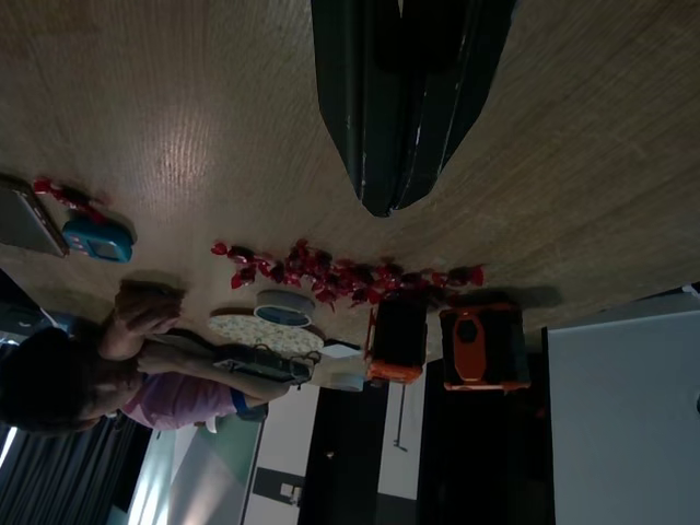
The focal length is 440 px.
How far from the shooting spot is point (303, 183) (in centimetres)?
31.8

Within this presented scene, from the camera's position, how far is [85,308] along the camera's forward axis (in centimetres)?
75.5

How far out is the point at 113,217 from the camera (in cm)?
41.1

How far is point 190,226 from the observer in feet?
1.341

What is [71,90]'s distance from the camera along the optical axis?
0.261 meters

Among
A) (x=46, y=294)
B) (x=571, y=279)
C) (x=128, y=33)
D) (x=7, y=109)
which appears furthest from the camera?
(x=46, y=294)

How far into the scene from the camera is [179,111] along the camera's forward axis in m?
0.264

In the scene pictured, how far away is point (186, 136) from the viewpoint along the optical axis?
287 millimetres

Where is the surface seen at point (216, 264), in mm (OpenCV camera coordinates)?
(-151, -7, 484)

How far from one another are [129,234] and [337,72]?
0.437 m

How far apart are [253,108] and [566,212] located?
0.223 m

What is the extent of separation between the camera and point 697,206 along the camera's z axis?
0.278 metres

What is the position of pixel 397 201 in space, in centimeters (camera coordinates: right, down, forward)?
(1.0, -1.4, 8.9)

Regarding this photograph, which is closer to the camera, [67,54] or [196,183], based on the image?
[67,54]

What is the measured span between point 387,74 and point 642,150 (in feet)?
0.787

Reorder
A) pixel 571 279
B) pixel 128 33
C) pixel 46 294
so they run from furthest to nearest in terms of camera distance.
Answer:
pixel 46 294 > pixel 571 279 > pixel 128 33

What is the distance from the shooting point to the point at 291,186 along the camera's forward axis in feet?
1.062

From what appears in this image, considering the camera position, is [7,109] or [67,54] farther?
[7,109]

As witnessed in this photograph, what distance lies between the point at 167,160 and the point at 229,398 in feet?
2.493

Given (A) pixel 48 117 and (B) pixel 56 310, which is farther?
(B) pixel 56 310

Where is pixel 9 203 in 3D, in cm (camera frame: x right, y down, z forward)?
(-31.4, -6.1, 39.4)

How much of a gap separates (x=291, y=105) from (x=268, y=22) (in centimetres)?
5.2

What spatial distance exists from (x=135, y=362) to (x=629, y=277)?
0.862 m
